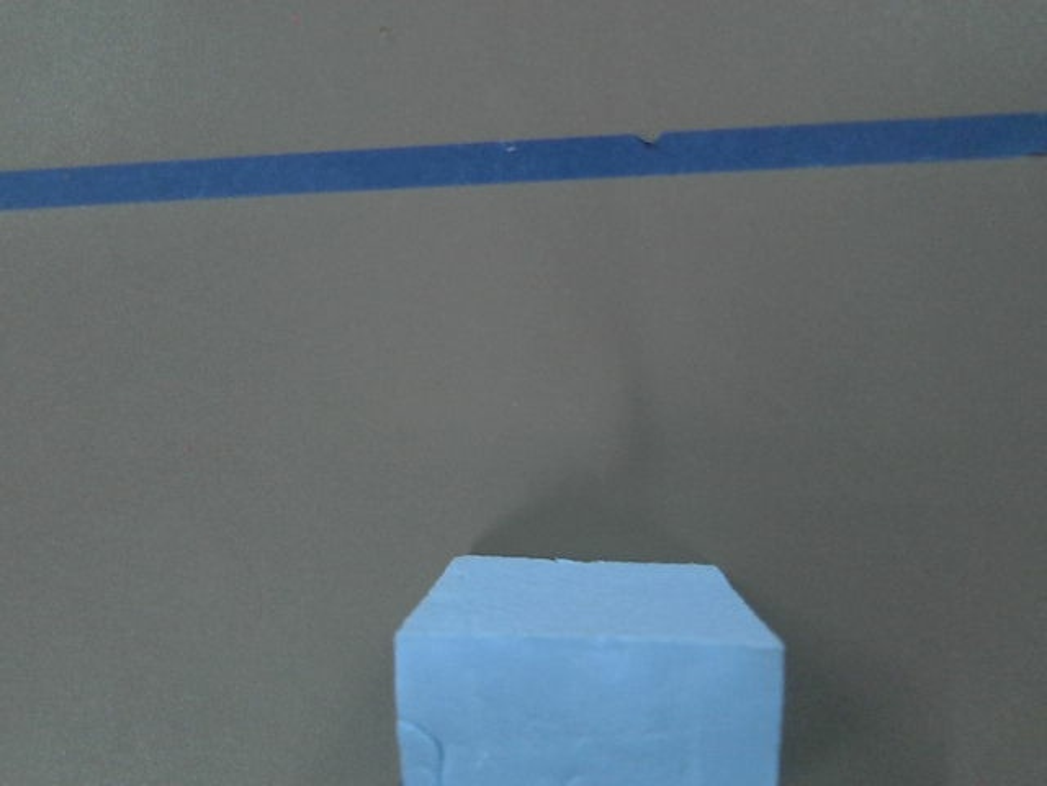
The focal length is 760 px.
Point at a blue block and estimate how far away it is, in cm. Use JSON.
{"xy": [550, 672], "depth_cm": 11.6}
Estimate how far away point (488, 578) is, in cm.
15.6
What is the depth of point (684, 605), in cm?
13.8
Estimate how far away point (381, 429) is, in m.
0.186
